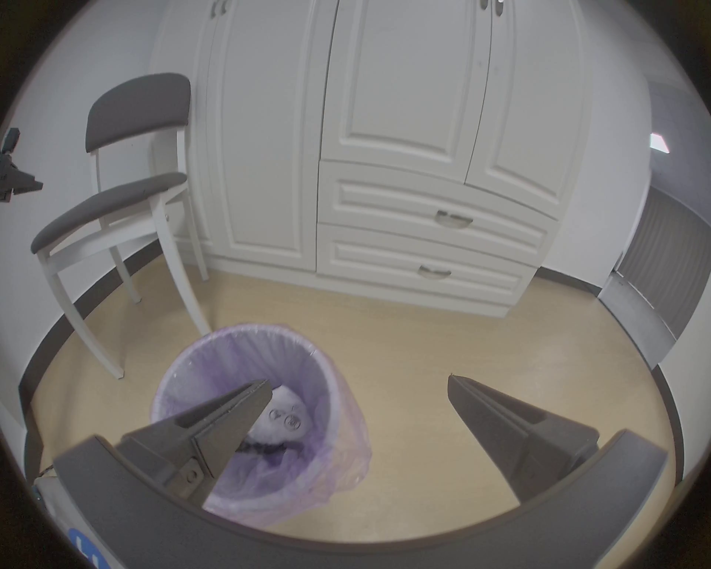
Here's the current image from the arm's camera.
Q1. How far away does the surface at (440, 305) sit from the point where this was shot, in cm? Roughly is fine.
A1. 70 centimetres

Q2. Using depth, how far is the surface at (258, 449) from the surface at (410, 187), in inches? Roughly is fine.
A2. 25 inches

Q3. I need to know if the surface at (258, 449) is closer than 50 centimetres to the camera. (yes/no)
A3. yes

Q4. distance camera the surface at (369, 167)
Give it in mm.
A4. 456 millimetres

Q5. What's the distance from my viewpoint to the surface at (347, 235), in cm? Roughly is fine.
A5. 58 centimetres

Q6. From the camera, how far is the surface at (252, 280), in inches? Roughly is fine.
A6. 29 inches

